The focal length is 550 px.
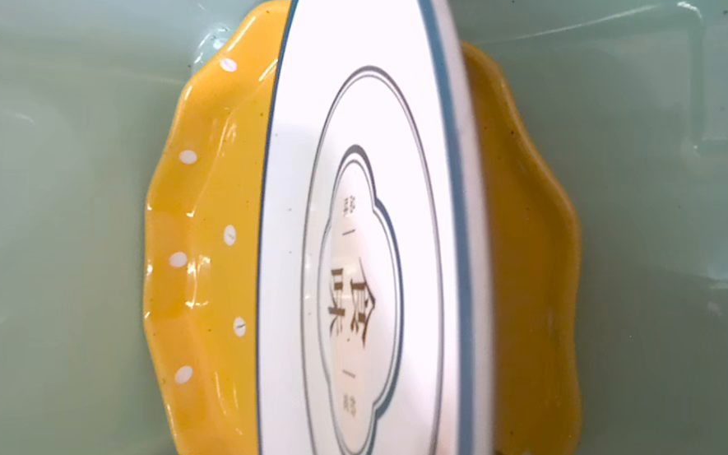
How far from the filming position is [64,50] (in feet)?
0.722

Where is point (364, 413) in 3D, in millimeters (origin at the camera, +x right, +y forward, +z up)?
(1, 136, -41)

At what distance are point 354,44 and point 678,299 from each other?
0.108m

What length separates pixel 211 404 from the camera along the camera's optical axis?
0.247 m

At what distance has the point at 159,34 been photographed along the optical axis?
23.7cm

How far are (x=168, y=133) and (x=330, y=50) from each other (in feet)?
0.442

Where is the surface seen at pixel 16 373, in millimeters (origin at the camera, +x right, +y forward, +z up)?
(-127, 228, -49)

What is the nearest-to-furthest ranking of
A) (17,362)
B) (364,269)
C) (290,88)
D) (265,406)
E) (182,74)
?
(364,269)
(290,88)
(265,406)
(17,362)
(182,74)

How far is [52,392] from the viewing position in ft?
0.780

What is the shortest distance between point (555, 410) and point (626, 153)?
7.0cm

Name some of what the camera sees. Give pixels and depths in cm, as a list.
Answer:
- yellow scalloped plate (199, 258): 25.3 cm

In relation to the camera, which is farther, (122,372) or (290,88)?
(122,372)

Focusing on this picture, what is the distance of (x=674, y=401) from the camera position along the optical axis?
147 millimetres

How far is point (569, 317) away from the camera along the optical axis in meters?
0.138

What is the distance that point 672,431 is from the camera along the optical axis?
0.485ft

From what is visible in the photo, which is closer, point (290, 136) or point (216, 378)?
point (290, 136)

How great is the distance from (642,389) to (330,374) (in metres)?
0.089

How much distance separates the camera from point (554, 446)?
0.143 metres
